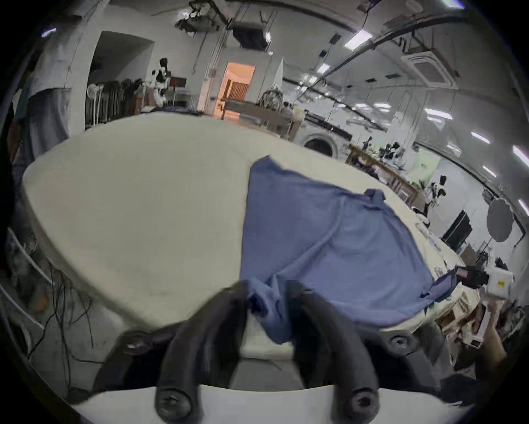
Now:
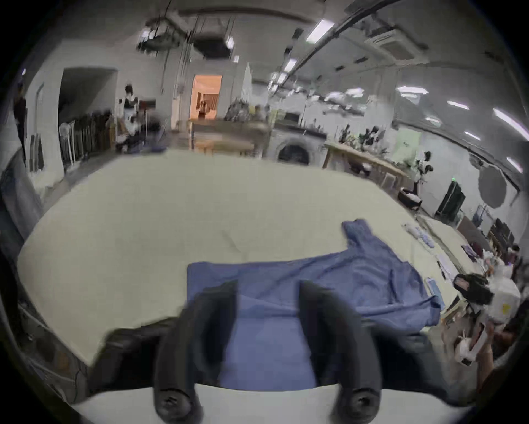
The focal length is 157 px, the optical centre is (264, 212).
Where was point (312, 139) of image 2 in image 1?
[338, 137]
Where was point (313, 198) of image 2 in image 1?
[339, 177]
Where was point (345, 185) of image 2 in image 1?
[365, 179]
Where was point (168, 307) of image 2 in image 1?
[206, 209]
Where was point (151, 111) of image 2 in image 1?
[181, 89]
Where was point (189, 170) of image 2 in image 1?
[227, 130]
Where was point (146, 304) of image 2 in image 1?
[179, 204]
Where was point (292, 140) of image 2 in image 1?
[319, 135]
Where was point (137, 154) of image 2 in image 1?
[174, 111]
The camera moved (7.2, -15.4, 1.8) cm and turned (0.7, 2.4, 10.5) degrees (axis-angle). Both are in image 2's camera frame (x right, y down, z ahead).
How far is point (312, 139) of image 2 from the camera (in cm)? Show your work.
Same point in image 1: (338, 137)
Lens distortion: too large to triangulate
Estimated depth ≈ 146.3 cm
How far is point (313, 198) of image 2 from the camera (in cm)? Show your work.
Same point in image 1: (339, 177)
Lens distortion: too large to triangulate
Estimated depth ≈ 68.1 cm
